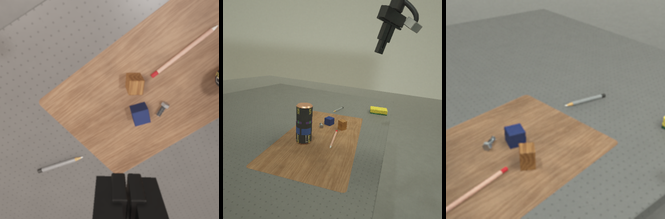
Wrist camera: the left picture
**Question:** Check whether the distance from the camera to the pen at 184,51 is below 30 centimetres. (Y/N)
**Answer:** N.

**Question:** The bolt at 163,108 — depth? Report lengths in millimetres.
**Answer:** Depth: 446 millimetres.

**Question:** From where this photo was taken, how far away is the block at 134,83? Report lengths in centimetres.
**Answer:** Close to 38.1 centimetres.

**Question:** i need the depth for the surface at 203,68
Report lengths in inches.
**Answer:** Depth: 16.7 inches.

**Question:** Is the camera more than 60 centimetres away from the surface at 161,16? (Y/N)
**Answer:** N.

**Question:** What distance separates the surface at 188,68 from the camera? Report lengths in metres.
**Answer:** Approximately 0.421 metres.

